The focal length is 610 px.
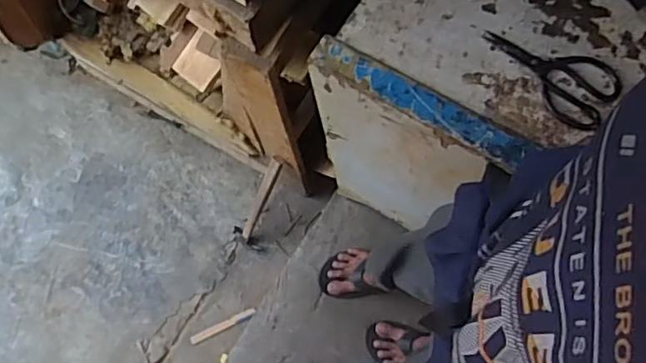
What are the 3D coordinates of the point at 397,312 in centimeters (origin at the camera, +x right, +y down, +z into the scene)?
(17.3, 30.5, 142.1)

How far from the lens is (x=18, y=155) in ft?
5.64

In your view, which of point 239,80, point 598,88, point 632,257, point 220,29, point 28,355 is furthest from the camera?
point 28,355

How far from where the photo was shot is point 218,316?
5.142 feet

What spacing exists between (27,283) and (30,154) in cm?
36.1

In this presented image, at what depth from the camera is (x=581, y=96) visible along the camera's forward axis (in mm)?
817

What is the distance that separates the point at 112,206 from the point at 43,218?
188mm

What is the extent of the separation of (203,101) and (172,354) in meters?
0.64

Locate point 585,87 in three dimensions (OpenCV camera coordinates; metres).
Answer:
(0.352, -0.126, 0.818)

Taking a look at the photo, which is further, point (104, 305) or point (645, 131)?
point (104, 305)

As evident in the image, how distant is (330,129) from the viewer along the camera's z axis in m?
1.10

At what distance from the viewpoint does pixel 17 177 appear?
169.8 cm

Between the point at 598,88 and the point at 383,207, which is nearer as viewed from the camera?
the point at 598,88

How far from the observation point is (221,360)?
1505 mm

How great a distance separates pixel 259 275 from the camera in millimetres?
1586

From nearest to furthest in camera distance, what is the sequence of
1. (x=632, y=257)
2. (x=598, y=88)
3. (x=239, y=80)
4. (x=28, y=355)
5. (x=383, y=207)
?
(x=632, y=257) → (x=598, y=88) → (x=239, y=80) → (x=383, y=207) → (x=28, y=355)

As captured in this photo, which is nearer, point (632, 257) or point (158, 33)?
point (632, 257)

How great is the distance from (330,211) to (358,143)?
1.398 feet

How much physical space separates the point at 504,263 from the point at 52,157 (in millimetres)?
1520

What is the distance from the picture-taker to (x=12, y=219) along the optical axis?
5.451 feet

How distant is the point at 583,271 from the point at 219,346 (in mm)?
1338

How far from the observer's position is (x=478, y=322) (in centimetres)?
46.3

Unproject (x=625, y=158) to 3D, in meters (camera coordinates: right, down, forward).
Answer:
(0.152, -0.012, 0.307)
